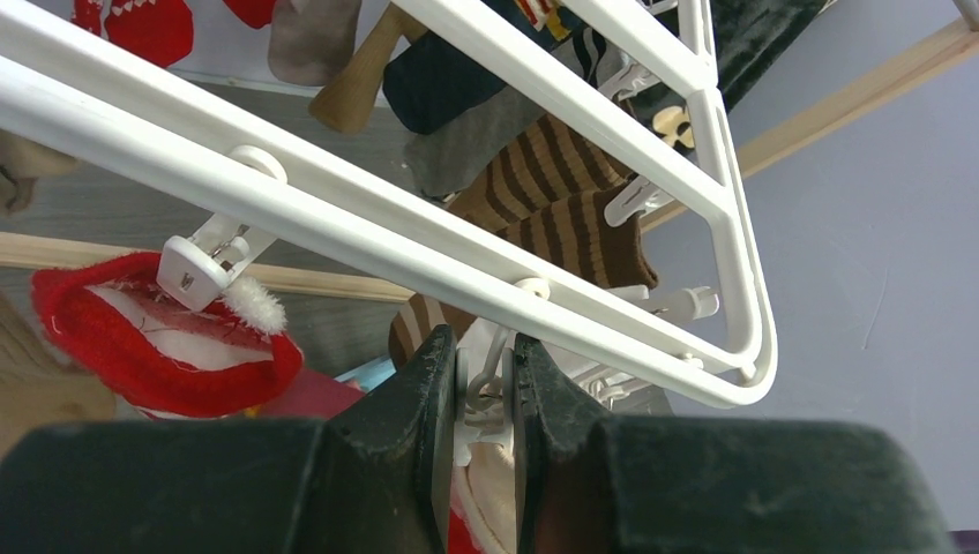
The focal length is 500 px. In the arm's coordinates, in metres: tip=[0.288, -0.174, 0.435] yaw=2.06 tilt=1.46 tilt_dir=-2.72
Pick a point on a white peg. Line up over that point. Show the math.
White peg: pixel (486, 387)
Spot straight below the gripper: (481, 339)
Gap right in the picture ≈ 0.000 m
Gap up in the picture ≈ -0.015 m
Picture right, in the arm's axes = (cos(yaw), sin(yaw)) = (cos(2.06), sin(2.06)) = (-0.470, 0.883)
Picture up, in the arm's axes = (-sin(yaw), cos(yaw)) = (-0.883, -0.470)
Move = gap right × picture right + gap up × picture up = 0.000 × (-0.470, 0.883) + (-0.015) × (-0.883, -0.470) = (0.013, 0.007) m
New position = tip + move = (0.288, -0.174) + (0.013, 0.007) = (0.301, -0.167) m
Length of the move = √(0.013² + 0.007²) = 0.015 m
Already lined up (within 0.02 m)? 0.015 < 0.02, so yes
